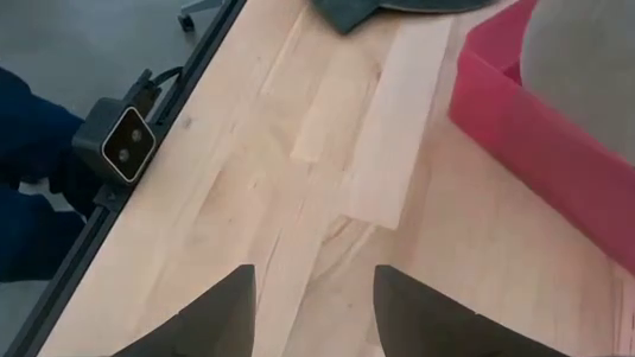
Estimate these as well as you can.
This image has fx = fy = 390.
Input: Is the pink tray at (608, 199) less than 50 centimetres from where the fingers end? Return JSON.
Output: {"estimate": true}
